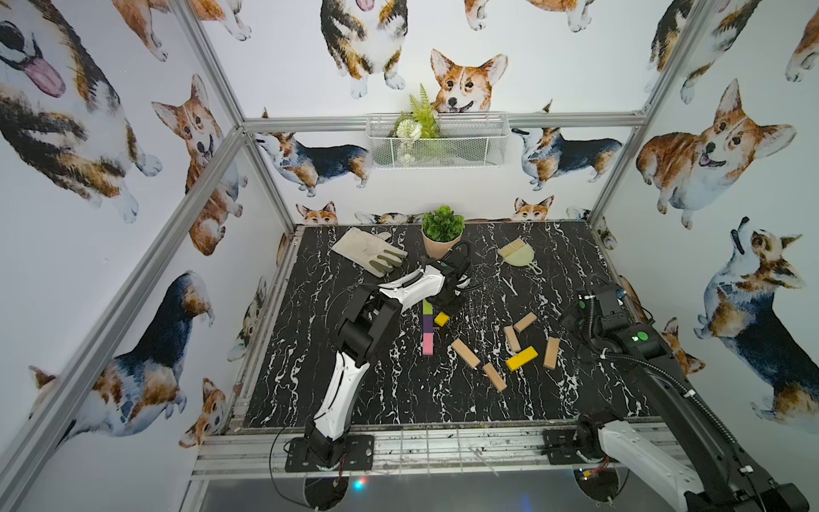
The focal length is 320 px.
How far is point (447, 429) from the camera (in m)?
0.802
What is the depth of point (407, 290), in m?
0.628
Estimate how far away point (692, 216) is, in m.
0.828
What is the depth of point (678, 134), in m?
0.862
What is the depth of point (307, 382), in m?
0.861
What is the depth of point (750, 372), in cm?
67.6
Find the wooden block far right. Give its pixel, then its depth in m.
(551, 353), 0.903 m
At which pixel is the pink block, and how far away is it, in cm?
(428, 338), 93.3 cm
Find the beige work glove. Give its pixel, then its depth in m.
(370, 251), 1.155 m
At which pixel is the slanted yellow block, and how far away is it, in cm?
(528, 354), 89.6 cm
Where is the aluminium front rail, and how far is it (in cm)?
(424, 452), 76.4 cm
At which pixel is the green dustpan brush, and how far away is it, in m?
(520, 253), 1.145 m
